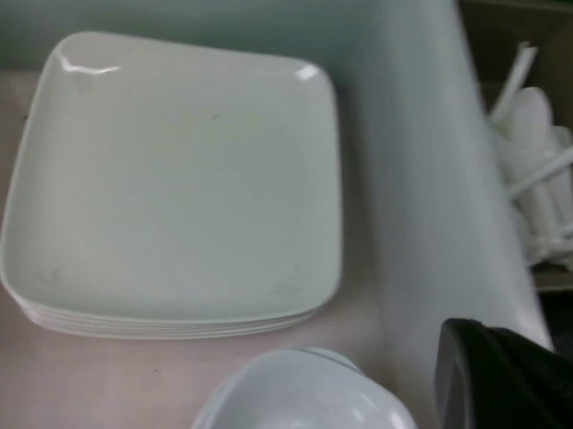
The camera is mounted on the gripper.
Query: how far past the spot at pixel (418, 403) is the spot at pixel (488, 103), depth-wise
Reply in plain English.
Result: I'd say 22.0 centimeters.
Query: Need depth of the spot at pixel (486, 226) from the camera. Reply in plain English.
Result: That's 35.0 centimeters.
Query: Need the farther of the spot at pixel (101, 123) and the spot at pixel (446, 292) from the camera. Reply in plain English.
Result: The spot at pixel (101, 123) sits farther back.
